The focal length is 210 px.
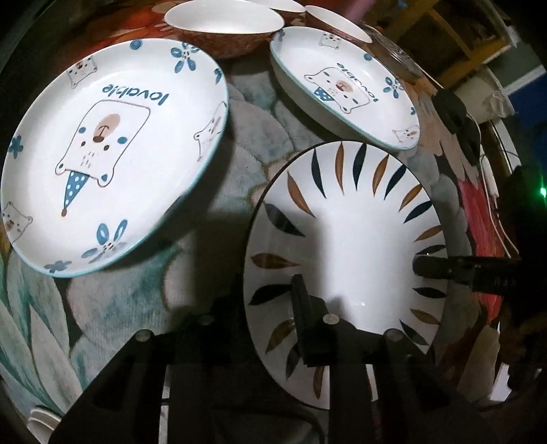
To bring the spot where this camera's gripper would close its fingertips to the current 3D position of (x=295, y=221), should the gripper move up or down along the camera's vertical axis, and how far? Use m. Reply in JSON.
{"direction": "up", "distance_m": 0.039}

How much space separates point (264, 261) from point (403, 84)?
1.417 feet

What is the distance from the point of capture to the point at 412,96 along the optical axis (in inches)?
11.03

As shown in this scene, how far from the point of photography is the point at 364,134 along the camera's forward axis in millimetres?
136

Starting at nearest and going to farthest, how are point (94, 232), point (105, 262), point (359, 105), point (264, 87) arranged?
1. point (105, 262)
2. point (94, 232)
3. point (264, 87)
4. point (359, 105)

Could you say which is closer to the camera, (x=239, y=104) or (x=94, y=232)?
(x=94, y=232)

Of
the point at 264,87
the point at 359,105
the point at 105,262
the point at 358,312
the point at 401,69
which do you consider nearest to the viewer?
the point at 105,262

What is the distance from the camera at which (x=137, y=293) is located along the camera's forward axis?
0.103 meters

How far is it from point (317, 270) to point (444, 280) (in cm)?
14.2

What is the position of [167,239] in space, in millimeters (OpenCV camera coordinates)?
(-63, 7, 116)

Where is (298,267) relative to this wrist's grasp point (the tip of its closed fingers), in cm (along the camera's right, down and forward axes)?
(1.7, -0.9, 0.3)

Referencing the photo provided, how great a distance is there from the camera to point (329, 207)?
15.0 cm

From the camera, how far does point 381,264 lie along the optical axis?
0.159 metres

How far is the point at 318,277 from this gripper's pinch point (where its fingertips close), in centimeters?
3.3

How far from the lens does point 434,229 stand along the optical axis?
0.163 meters

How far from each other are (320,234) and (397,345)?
9.5 cm

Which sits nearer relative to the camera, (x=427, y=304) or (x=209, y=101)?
(x=209, y=101)

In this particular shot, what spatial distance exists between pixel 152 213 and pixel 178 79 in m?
0.112

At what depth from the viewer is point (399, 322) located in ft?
0.496

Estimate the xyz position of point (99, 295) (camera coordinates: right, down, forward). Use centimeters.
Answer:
(-10.8, 4.2, 9.3)

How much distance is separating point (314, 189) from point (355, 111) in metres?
0.121

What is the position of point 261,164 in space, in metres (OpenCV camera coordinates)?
(-0.008, -0.045, 0.146)

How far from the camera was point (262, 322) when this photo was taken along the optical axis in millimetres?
103

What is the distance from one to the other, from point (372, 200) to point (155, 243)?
16.8cm

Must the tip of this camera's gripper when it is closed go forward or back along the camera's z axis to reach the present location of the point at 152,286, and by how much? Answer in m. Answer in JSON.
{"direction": "back", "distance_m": 0.023}

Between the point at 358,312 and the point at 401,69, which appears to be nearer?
the point at 358,312

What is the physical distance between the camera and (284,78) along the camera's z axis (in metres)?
0.135
